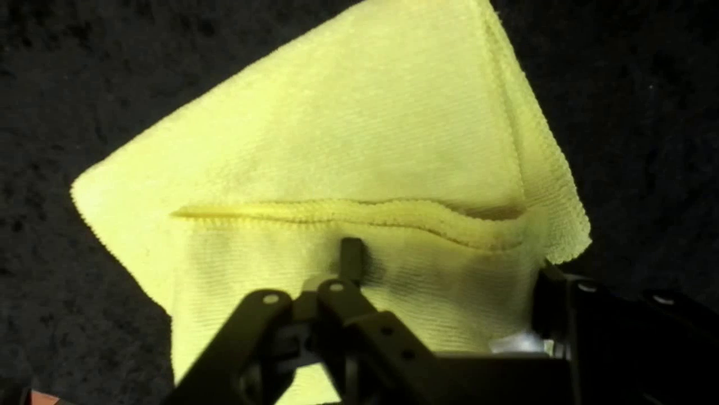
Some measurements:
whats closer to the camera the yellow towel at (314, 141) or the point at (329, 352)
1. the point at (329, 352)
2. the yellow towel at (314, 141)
1.
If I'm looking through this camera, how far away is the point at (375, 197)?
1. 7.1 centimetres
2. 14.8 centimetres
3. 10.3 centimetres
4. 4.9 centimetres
2.
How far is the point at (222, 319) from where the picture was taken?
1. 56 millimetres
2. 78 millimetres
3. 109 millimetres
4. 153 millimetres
4.
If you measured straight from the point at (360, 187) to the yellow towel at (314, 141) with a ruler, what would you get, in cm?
2.3 centimetres
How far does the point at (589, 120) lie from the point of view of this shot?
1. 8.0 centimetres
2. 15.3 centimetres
2.
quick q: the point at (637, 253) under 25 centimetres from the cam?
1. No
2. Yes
2.
